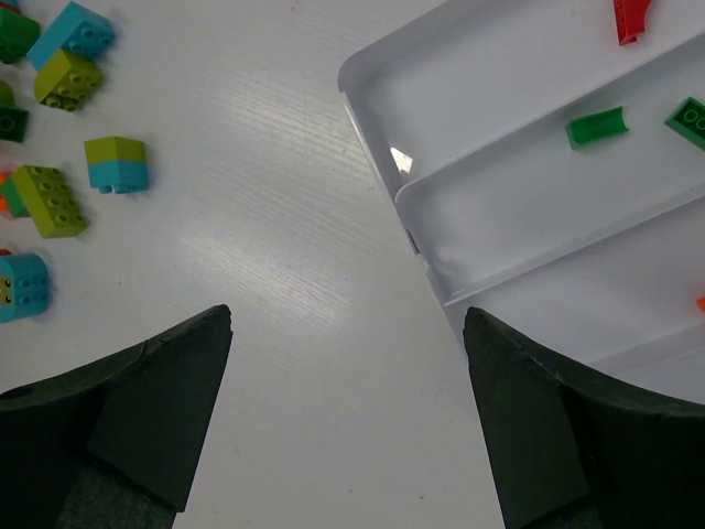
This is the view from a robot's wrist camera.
If the cyan brick at x=79, y=30 switched sides relative to the gripper, would it end up on the camera's right? -> Yes
Measured horizontally, which side edge of the photo is a shorter distance from the white tray at x=470, y=93: left or right? -> Right
Which direction of camera yaw, right or left, would take the cyan brick at x=79, y=30 farther from the middle of the image? -> Right
